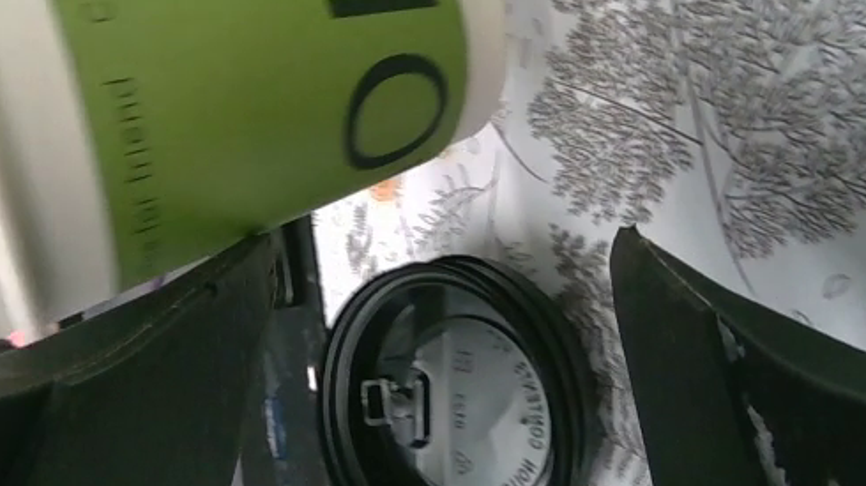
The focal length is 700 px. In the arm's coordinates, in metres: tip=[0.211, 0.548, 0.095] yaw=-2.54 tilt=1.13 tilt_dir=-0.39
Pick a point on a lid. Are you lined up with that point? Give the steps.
Lid: pixel (458, 409)
Going straight down, the gripper lands at: (443, 248)
Gap right in the image ≈ -0.048 m (measured in the arm's xy plane; from this camera angle, the point appears right of the landing spot)
Gap up in the image ≈ -0.059 m
Image right, in the arm's axes = (cos(yaw), sin(yaw)) = (cos(-2.54), sin(-2.54)) = (-0.824, -0.566)
Image up, in the arm's axes = (-sin(yaw), cos(yaw)) = (0.566, -0.824)
Move = gap right * image right + gap up * image up = -0.048 * (-0.824, -0.566) + (-0.059) * (0.566, -0.824) = (0.006, 0.076) m
Target = tip + move = (0.211, 0.548) + (0.006, 0.076) = (0.217, 0.624) m
Length of the move = sqrt(0.006^2 + 0.076^2) = 0.076 m
Lined up (within 0.02 m)? 0.076 >= 0.02, so no
